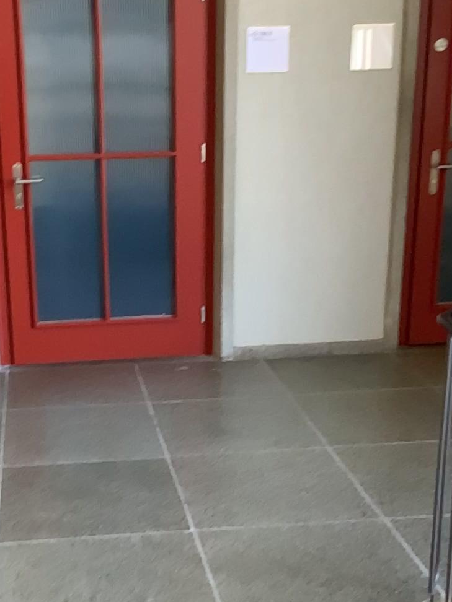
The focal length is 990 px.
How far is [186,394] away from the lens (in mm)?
4793

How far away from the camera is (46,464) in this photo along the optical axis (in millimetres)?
3953

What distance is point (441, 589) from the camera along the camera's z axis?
2.70 meters

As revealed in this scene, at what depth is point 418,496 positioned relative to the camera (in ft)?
12.1

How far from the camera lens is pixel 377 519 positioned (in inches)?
139

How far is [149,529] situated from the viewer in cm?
341

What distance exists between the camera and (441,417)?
267 cm

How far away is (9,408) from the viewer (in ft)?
15.0
